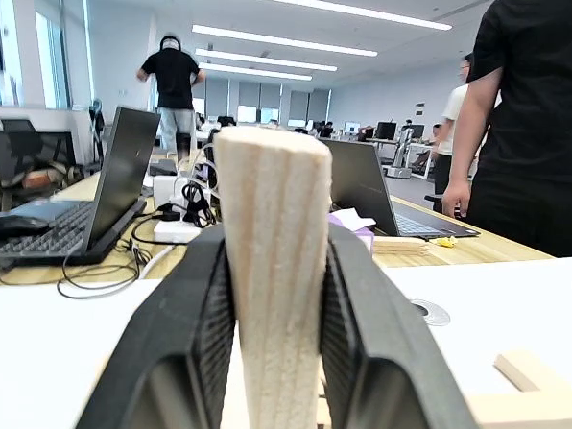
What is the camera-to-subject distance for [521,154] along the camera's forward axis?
2.782 feet

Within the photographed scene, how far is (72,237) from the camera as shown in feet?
1.705

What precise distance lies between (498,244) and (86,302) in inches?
33.55

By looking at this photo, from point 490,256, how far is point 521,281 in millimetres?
124

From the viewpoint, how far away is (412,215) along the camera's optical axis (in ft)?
2.967

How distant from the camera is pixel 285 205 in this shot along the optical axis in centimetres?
6.4

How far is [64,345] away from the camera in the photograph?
292mm

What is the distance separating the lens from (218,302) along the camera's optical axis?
64mm

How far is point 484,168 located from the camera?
93.3 cm

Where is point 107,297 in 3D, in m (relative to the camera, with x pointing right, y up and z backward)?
(-0.237, -0.111, -0.378)

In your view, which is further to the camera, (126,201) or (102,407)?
(126,201)

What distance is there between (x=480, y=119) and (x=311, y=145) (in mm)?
1093

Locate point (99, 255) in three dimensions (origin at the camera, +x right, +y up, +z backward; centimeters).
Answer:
(-30.9, -6.9, -47.3)

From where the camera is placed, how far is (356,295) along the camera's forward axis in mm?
60

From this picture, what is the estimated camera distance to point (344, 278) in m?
0.065

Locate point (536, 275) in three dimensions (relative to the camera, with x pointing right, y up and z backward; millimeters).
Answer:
(461, -114, -549)

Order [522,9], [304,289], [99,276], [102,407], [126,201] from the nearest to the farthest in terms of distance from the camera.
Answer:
[102,407], [304,289], [99,276], [126,201], [522,9]

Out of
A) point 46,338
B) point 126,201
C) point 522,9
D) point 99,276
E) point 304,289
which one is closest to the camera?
point 304,289

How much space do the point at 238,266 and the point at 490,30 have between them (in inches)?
44.35

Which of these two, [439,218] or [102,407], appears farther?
[439,218]

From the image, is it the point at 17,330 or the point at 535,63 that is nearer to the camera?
the point at 17,330

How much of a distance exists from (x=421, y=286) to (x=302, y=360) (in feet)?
1.518

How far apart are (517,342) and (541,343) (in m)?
0.030
